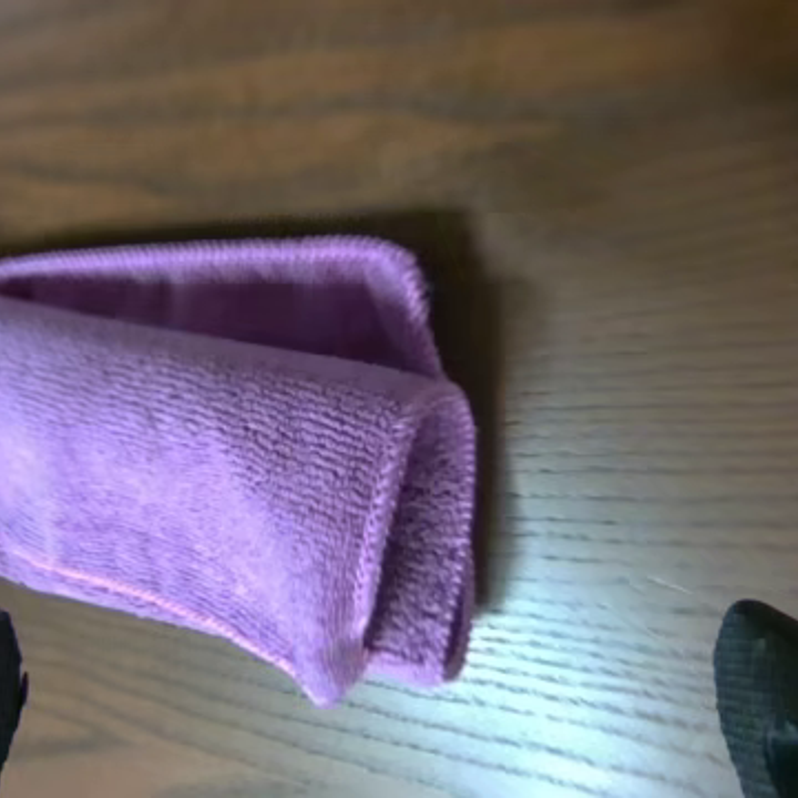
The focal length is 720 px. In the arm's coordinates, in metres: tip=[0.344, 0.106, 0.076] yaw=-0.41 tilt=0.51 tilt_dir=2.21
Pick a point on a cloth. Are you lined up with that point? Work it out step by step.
Cloth: at (154, 428)
Spot straight below the gripper: (518, 480)
Gap right in the image ≈ -0.081 m
Gap up in the image ≈ 0.012 m
Image right, in the arm's axes = (cos(yaw), sin(yaw)) = (cos(-0.41), sin(-0.41)) = (0.917, -0.399)
Image up, in the arm's axes = (-sin(yaw), cos(yaw)) = (0.399, 0.917)
Move = gap right × image right + gap up × image up = -0.081 × (0.917, -0.399) + 0.012 × (0.399, 0.917) = (-0.069, 0.043) m
Target = tip + move = (0.344, 0.106) + (-0.069, 0.043) = (0.275, 0.149) m
Length of the move = √((-0.069)² + 0.043²) = 0.081 m
Lined up (within 0.02 m)? 0.081 ≥ 0.02, so no
